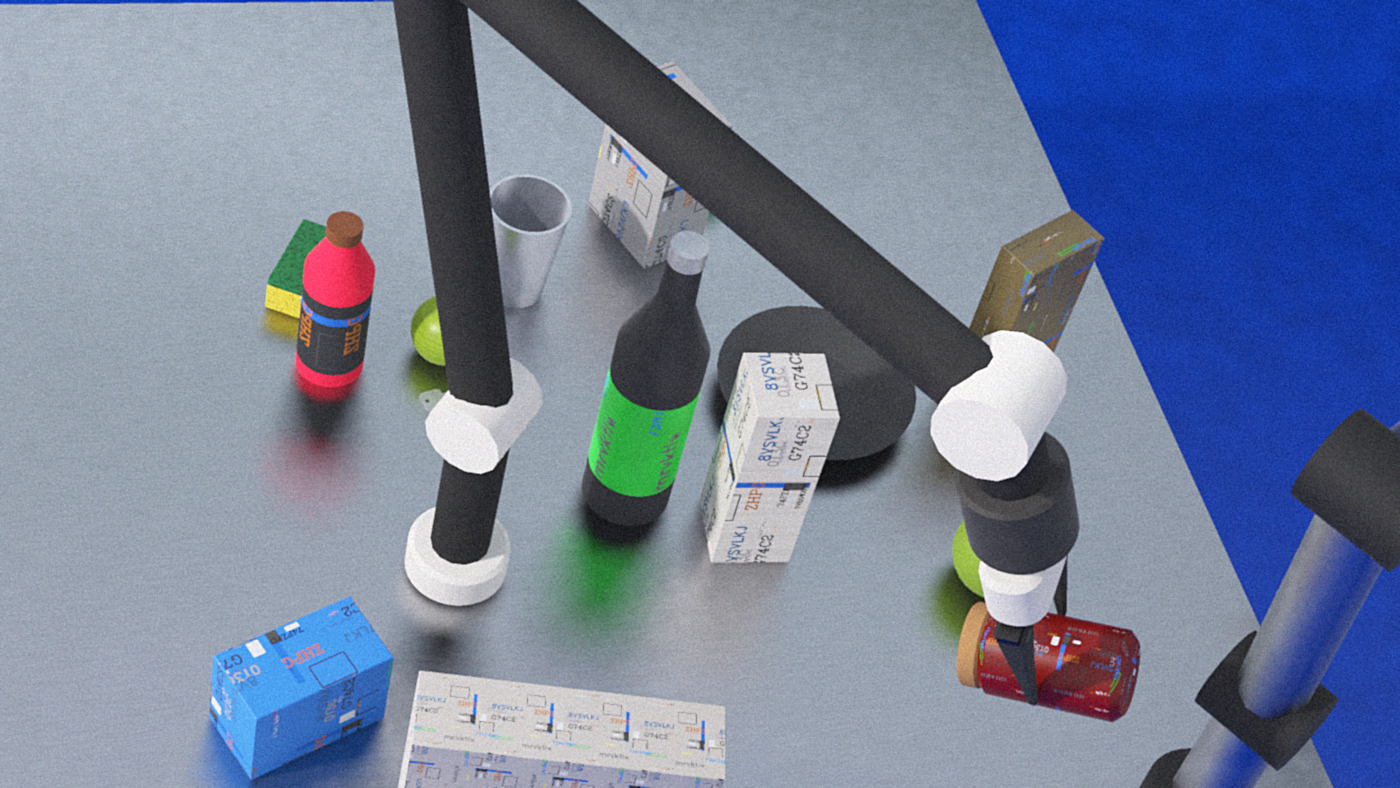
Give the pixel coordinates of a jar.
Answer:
(1063,664)

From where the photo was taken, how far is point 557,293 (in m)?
2.225

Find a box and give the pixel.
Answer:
(768, 456)

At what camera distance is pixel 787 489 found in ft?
6.534

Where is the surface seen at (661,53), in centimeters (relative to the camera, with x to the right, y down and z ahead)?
(-3.9, -34.4, 247.2)

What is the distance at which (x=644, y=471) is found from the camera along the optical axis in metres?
2.010

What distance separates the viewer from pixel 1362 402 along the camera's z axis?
3205 millimetres

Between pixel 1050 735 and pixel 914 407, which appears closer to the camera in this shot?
pixel 1050 735

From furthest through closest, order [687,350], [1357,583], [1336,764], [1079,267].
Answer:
[1336,764] > [1079,267] > [687,350] > [1357,583]

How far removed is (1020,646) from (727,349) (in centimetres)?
62.9

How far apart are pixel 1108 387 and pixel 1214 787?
49.5cm

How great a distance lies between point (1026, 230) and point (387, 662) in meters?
0.873

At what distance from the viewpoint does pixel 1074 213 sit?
2163 millimetres

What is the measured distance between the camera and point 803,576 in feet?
6.769

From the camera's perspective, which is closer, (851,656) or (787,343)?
(851,656)

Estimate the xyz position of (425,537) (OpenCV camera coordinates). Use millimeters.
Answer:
(-221, 116, 1971)

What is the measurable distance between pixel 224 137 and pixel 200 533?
1.524ft

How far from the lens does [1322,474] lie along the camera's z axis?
5.104ft

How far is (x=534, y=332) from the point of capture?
218.8cm
